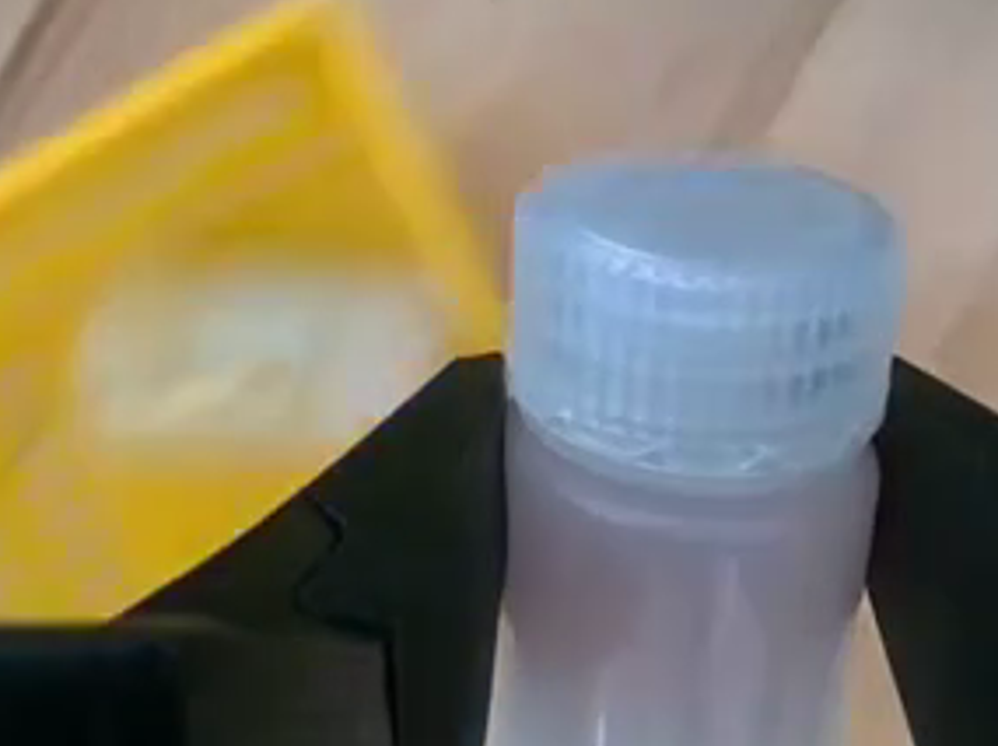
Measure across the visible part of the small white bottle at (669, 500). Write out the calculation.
Physical span ≈ 2.8 cm
Edge pixels: (511, 494), (871, 508)
Span in pixels = √((871 − 511)² + (508 − 494)²) = 360 px
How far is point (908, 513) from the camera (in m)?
0.088
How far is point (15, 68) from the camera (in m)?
0.221
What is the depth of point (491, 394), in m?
0.095
